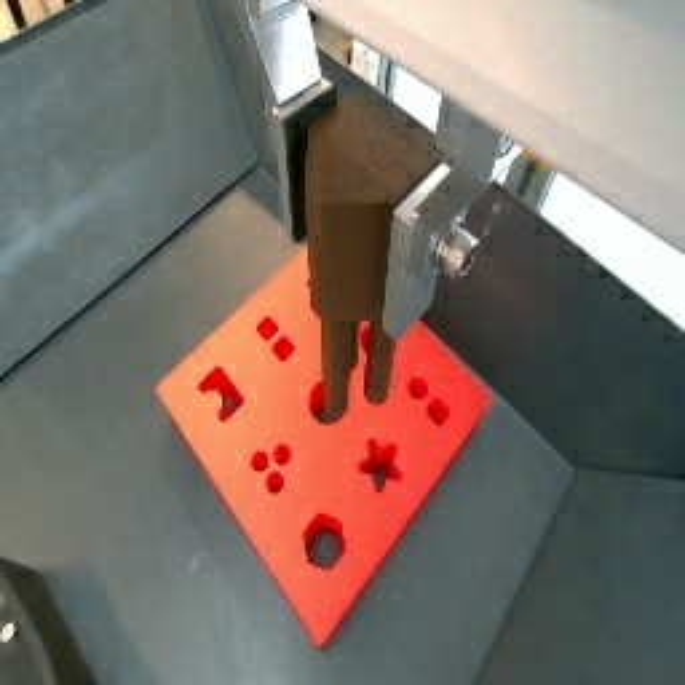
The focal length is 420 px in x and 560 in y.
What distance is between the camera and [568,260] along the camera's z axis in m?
0.36

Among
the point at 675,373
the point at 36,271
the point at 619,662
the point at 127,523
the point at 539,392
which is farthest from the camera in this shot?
the point at 36,271

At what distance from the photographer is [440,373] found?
413 mm

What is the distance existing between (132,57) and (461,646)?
59.6 cm

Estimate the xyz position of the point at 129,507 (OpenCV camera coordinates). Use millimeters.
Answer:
(-198, 120, 401)

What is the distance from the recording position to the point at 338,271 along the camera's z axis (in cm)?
12.9

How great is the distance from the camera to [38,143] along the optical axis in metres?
0.45

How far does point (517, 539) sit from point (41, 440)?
48.2 centimetres

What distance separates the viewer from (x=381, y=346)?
0.17 meters

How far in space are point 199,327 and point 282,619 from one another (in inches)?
9.97

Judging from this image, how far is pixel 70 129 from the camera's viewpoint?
469 mm

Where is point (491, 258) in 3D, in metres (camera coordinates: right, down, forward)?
(0.154, -0.062, 0.409)

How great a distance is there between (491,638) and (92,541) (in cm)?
37.0

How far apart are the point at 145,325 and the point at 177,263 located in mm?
73

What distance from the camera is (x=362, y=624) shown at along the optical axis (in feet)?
1.21

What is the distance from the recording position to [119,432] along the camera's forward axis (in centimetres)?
43.1

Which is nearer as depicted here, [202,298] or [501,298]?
[501,298]

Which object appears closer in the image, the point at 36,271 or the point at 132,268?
the point at 36,271

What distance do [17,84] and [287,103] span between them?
18.54 inches

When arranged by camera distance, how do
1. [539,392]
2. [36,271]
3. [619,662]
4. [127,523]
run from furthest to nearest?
[36,271] > [539,392] > [127,523] > [619,662]

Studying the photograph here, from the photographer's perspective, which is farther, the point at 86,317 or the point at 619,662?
the point at 86,317

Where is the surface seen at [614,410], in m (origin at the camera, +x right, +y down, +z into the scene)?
(0.256, 0.047, 0.379)

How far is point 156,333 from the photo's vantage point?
478 millimetres
